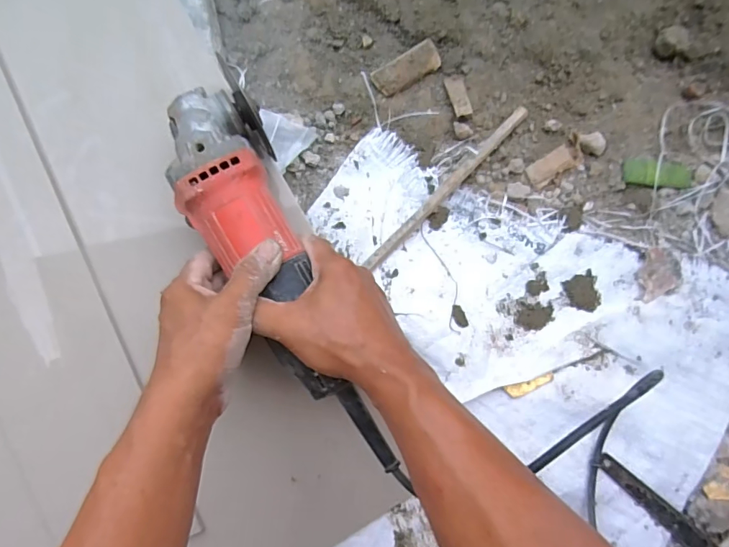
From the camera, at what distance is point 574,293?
44.5cm

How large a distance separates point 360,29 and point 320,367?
371 millimetres

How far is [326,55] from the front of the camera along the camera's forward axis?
19.12 inches

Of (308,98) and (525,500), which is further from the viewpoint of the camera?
(308,98)

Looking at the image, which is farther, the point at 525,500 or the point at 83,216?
the point at 83,216

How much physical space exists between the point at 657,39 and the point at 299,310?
477mm

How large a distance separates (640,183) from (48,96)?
0.544 metres

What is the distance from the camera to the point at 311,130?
1.558ft

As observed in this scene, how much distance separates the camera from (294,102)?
1.597 ft

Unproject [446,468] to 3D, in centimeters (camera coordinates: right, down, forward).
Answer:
(4.6, 10.8, 25.1)

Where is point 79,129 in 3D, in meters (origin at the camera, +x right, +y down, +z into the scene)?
(-0.234, -0.118, 0.393)

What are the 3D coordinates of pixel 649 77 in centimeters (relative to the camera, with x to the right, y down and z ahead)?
(30.7, -21.1, 47.4)

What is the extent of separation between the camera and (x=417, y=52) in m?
0.474

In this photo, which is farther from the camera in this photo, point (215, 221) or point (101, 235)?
point (101, 235)

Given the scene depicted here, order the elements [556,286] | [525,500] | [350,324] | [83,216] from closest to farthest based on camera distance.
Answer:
[525,500]
[350,324]
[83,216]
[556,286]

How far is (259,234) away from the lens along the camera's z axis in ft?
1.102

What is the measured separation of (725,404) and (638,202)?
209 mm

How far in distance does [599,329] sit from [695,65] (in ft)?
1.013

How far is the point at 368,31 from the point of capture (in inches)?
19.21

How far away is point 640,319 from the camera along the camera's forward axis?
431mm

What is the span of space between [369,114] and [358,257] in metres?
0.152

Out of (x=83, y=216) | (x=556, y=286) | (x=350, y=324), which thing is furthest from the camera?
(x=556, y=286)

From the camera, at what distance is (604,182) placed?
1.522ft
